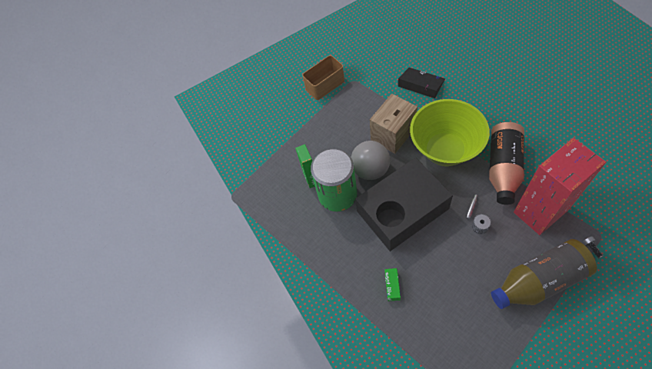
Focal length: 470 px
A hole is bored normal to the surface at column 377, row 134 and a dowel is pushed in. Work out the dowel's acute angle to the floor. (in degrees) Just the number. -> 0
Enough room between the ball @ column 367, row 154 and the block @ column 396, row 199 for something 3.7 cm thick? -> No.
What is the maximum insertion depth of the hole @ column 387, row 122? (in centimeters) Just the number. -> 0.4
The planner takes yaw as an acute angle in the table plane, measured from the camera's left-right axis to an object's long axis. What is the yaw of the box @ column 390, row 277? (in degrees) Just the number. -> 87
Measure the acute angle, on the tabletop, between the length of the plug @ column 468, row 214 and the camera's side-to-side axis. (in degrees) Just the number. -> 64
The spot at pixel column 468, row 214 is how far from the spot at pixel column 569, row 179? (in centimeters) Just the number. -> 19.6
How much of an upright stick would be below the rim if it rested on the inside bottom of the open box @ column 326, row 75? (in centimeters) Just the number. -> 4.5
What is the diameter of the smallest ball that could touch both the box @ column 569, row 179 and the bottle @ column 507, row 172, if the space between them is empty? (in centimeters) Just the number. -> 0.7
